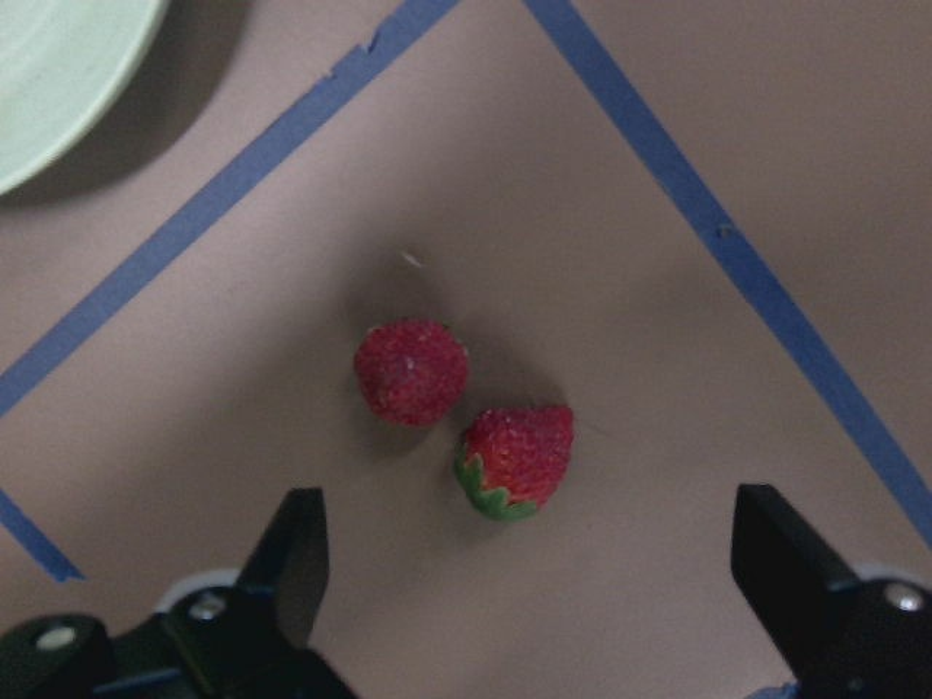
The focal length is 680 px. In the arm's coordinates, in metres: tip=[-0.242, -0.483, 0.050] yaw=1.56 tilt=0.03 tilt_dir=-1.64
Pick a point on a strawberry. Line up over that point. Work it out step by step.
Strawberry: at (513, 459)
Spot straight below the gripper: (525, 472)
Offset right in the image ≈ -0.003 m
Offset up in the image ≈ 0.003 m
Image right, in the arm's axes = (cos(yaw), sin(yaw)) = (cos(1.56), sin(1.56)) = (0.011, 1.000)
Image up, in the arm's axes = (-sin(yaw), cos(yaw)) = (-1.000, 0.011)
Move = offset right × image right + offset up × image up = -0.003 × (0.011, 1.000) + 0.003 × (-1.000, 0.011) = (-0.003, -0.003) m
Goal = tip + move = (-0.242, -0.483) + (-0.003, -0.003) = (-0.245, -0.486) m
Length of the move = √((-0.003)² + (-0.003)²) = 0.004 m
Lined up before the move (within 0.02 m)? 0.004 < 0.02, so yes
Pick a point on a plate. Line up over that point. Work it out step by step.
Plate: at (73, 54)
Spot straight below the gripper: (525, 472)
Offset right in the image ≈ -0.118 m
Offset up in the image ≈ 0.112 m
Image right, in the arm's axes = (cos(yaw), sin(yaw)) = (cos(1.56), sin(1.56)) = (0.011, 1.000)
Image up, in the arm's axes = (-sin(yaw), cos(yaw)) = (-1.000, 0.011)
Move = offset right × image right + offset up × image up = -0.118 × (0.011, 1.000) + 0.112 × (-1.000, 0.011) = (-0.113, -0.117) m
Goal = tip + move = (-0.242, -0.483) + (-0.113, -0.117) = (-0.355, -0.600) m
Length of the move = √((-0.113)² + (-0.117)²) = 0.163 m
Lined up before the move (within 0.02 m)? 0.163 ≥ 0.02, so no
